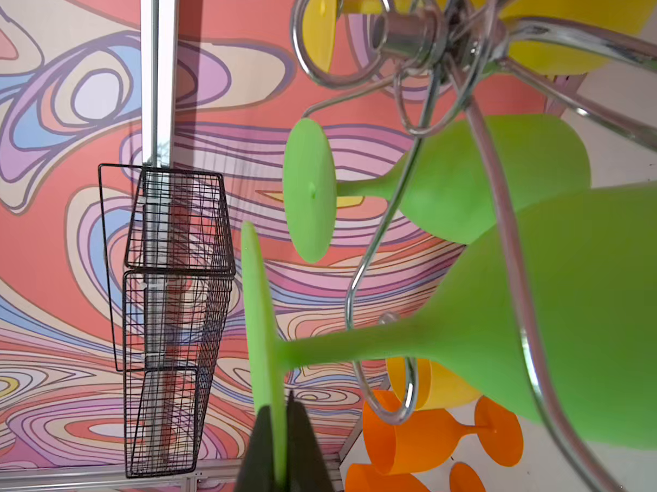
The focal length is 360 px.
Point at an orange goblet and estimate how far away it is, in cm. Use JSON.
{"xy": [410, 447], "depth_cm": 39.5}
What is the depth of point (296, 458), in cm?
7.2
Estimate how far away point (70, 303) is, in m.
0.573
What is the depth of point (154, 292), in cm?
50.0
